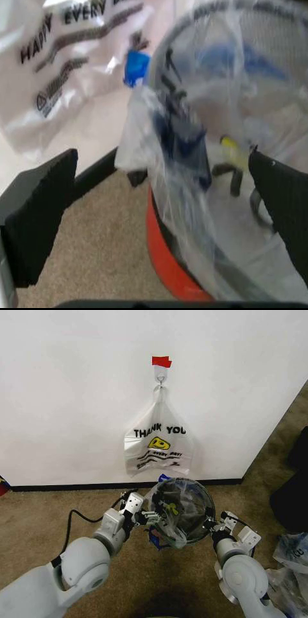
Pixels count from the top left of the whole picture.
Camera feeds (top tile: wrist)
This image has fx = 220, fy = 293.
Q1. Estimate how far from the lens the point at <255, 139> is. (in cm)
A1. 26.5 centimeters

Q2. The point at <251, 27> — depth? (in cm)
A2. 24.5 centimeters

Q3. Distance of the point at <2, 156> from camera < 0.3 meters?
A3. no

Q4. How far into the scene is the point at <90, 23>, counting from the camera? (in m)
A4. 0.324 meters

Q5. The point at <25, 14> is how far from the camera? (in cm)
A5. 25.6 centimeters

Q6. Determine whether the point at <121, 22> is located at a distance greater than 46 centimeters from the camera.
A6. no

